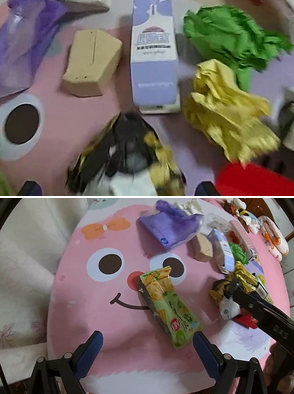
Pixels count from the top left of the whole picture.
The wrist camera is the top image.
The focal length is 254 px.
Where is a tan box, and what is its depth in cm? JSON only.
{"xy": [93, 65], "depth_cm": 20.6}
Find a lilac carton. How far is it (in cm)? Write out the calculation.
Location: (154, 52)
Endpoints: (130, 54), (177, 52)
Apparent size = √((177 − 130)² + (54 − 52)²) = 47 px
Real size ≈ 3.5 cm
Distance from the camera = focal length × real size ÷ apparent size = 254 × 3.5 ÷ 47 = 18.9 cm
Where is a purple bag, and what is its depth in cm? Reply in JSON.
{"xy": [18, 48], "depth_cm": 19.5}
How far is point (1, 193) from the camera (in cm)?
19.0
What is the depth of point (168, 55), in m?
0.180
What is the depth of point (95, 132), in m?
0.207
